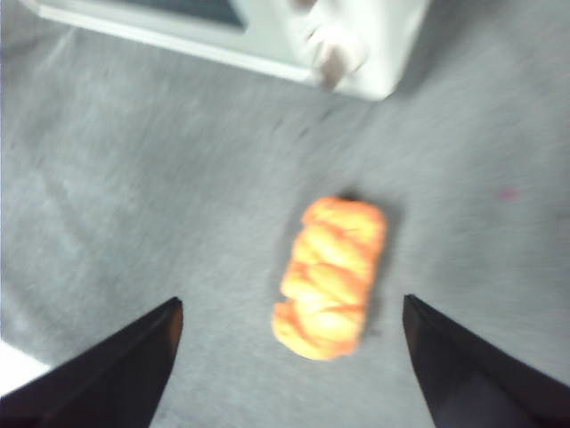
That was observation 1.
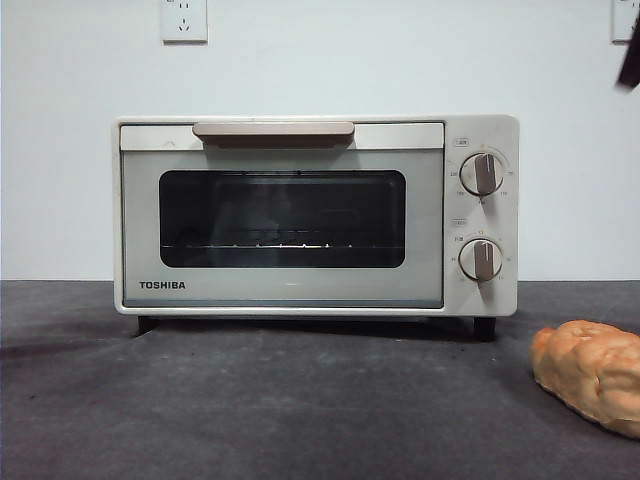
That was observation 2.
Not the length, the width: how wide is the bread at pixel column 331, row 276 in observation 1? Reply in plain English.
Roughly 5.8 cm.
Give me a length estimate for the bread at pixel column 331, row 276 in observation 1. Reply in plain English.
Roughly 10.8 cm.
